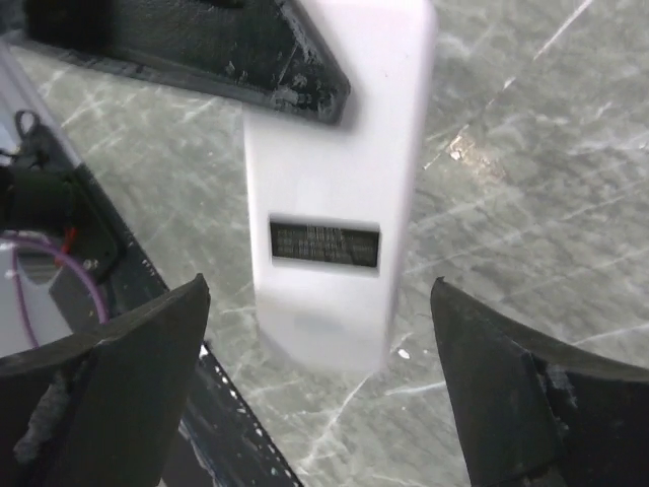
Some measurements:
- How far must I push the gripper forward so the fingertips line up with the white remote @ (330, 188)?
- 0.9 centimeters
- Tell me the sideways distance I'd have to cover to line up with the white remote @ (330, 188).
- 0.5 centimeters to the right
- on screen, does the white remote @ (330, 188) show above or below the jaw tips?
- above
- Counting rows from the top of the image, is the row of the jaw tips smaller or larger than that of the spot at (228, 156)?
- larger
